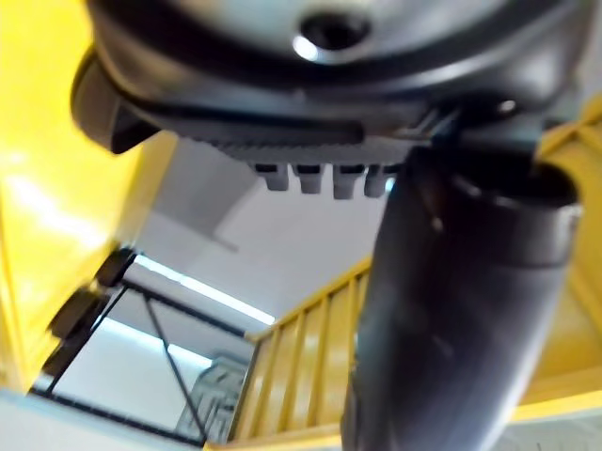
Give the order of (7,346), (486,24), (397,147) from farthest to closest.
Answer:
(7,346), (397,147), (486,24)

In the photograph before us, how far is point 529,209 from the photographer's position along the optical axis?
43 millimetres

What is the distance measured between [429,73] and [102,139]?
0.35 meters

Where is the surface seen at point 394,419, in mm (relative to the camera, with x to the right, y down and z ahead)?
(18, 40, 62)

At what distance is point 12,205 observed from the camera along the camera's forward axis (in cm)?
27.3

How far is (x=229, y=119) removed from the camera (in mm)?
53

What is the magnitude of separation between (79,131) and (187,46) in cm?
34.8

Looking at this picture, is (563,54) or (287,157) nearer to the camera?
(563,54)

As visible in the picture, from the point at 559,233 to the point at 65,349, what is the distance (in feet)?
4.33

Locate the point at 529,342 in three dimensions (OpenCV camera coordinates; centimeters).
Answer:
(3.7, 1.8, 4.8)

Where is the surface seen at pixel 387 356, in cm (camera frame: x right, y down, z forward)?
(1.6, 2.6, 6.2)

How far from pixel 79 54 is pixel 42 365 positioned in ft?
3.55

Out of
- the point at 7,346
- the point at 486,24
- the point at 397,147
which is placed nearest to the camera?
the point at 486,24

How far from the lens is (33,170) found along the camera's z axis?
10.74 inches

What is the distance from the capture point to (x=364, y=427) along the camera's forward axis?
7.3 centimetres

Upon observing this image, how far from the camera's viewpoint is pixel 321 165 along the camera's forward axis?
9.6cm

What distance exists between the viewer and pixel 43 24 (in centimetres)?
18.4

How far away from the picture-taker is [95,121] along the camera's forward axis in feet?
0.89

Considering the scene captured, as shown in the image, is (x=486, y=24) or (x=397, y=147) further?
(x=397, y=147)

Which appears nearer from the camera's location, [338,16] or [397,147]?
[338,16]

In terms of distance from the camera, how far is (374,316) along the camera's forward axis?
65mm

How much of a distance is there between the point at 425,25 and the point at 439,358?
5.5 cm
